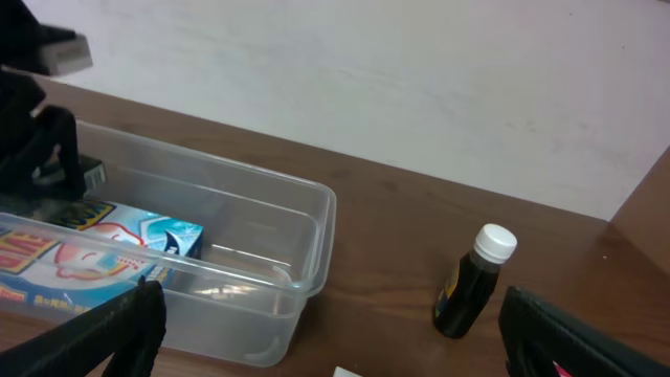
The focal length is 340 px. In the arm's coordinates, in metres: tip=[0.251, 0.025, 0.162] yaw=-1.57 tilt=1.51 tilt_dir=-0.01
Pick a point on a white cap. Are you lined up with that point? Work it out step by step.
White cap: pixel (496, 240)
Spot straight below the gripper: below the picture
Error right in the picture ~ 0.150 m
Error up in the picture ~ 0.158 m
Picture right, in the arm's axes = (cos(yaw), sin(yaw)) = (cos(-1.57), sin(-1.57)) = (0.001, -1.000)
Picture up, in the arm's axes = (-sin(yaw), cos(yaw)) = (1.000, 0.001)
Move = error right * picture right + error up * picture up = 0.150 * (0.001, -1.000) + 0.158 * (1.000, 0.001) = (0.158, -0.150) m
New position = tip + move = (0.251, 0.025) + (0.158, -0.150) = (0.409, -0.125) m
Distance to move = sqrt(0.158**2 + (-0.150)**2) = 0.218 m
Lined up (within 0.02 m)? 0.218 >= 0.02, so no
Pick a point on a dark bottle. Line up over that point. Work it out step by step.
Dark bottle: pixel (468, 288)
Spot straight below the gripper: below the picture
Error right in the picture ~ 0.143 m
Error up in the picture ~ 0.152 m
Picture right, in the arm's axes = (cos(yaw), sin(yaw)) = (cos(-1.57), sin(-1.57)) = (0.001, -1.000)
Picture up, in the arm's axes = (-sin(yaw), cos(yaw)) = (1.000, 0.001)
Move = error right * picture right + error up * picture up = 0.143 * (0.001, -1.000) + 0.152 * (1.000, 0.001) = (0.152, -0.143) m
New position = tip + move = (0.251, 0.025) + (0.152, -0.143) = (0.403, -0.118) m
Distance to move = sqrt(0.152**2 + (-0.143)**2) = 0.209 m
Already lined up (within 0.02 m)? 0.209 >= 0.02, so no
